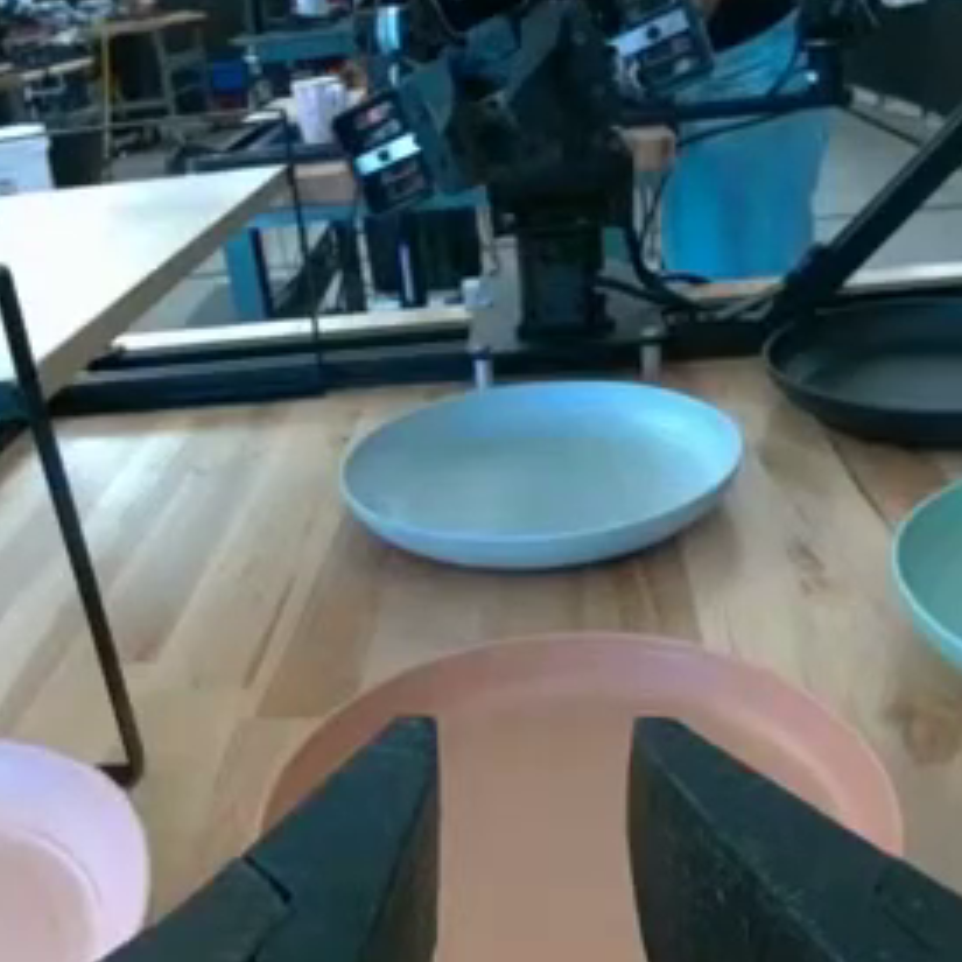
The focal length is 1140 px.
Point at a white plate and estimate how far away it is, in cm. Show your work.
Position in the image: (526, 477)
Opposite edges: (344, 475), (732, 475)
Apparent size = 732 − 344 = 388 px
Actual size ≈ 19.4 cm
Depth = focal length × actual size ÷ apparent size = 1140 × 19.4 ÷ 388 = 57.0 cm
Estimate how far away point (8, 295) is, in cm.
32.7
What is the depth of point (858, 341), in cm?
70.3
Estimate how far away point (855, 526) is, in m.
0.512
